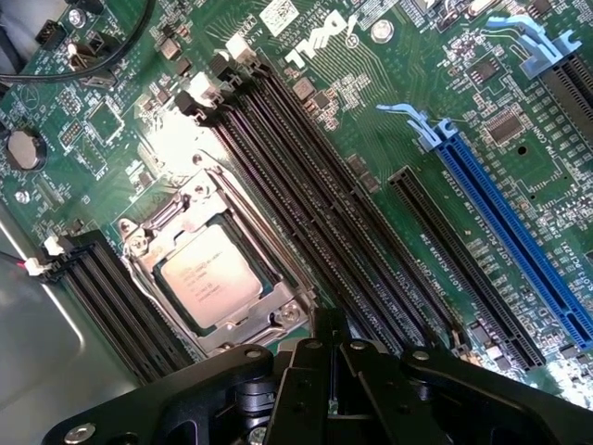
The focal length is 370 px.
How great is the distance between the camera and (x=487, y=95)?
13.0cm

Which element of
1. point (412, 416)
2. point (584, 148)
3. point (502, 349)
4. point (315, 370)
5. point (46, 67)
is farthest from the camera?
point (46, 67)

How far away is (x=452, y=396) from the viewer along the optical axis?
0.093 meters

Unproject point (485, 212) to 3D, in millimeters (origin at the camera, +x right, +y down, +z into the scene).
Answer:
(67, -5, 129)

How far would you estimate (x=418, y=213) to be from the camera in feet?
0.442

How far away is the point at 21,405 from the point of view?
165 mm

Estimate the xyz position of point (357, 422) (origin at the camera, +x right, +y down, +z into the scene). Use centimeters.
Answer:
(1.4, 4.3, 8.0)

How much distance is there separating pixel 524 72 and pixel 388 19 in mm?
52

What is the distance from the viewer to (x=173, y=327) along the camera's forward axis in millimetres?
194

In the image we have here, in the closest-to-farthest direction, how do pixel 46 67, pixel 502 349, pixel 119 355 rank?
pixel 502 349
pixel 46 67
pixel 119 355

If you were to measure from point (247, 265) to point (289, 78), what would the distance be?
0.081 meters

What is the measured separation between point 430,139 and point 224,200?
0.088m

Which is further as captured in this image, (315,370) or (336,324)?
(336,324)

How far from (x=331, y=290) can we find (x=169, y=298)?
0.272 ft

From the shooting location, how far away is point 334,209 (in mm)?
150

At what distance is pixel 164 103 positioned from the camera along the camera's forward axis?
0.546 ft

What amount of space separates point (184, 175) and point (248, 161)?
0.036 meters

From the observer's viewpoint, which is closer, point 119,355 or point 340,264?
point 340,264

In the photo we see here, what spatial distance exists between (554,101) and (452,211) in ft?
0.164

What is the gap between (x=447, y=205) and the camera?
0.464ft

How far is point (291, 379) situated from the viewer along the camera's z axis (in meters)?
0.091

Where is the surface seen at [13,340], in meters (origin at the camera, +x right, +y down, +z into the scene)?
(-0.139, 0.056, 0.177)

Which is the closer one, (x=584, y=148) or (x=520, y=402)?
(x=520, y=402)
